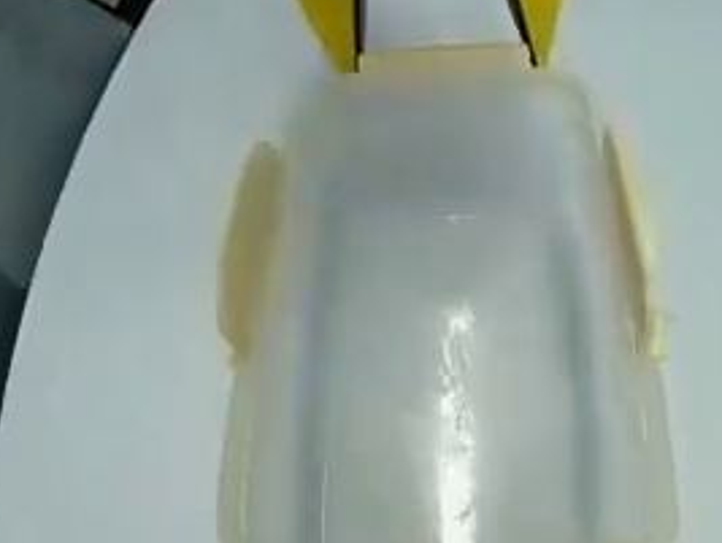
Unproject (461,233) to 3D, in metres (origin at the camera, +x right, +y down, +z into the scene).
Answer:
(0.039, -0.015, 0.223)

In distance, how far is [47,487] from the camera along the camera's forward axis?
0.706 ft

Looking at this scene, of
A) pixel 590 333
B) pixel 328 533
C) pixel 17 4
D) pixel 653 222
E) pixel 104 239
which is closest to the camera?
pixel 328 533

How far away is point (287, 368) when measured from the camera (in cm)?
20.3

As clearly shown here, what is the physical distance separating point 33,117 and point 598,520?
40.9 cm

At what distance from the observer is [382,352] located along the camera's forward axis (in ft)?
0.656

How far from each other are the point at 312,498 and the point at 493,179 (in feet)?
0.485

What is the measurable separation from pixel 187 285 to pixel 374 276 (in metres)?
0.096

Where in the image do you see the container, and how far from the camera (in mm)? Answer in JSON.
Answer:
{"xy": [439, 357], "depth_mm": 195}

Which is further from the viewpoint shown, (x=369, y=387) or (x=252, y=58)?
(x=252, y=58)

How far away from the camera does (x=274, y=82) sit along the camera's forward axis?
328 millimetres

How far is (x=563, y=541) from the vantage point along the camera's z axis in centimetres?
15.5

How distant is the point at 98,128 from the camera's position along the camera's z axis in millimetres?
335

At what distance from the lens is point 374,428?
0.607 feet

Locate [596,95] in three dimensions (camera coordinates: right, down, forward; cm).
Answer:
(12.9, -10.3, 29.2)

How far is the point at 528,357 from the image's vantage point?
0.191 m

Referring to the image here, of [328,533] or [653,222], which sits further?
[653,222]

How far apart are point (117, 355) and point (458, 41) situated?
0.260 meters
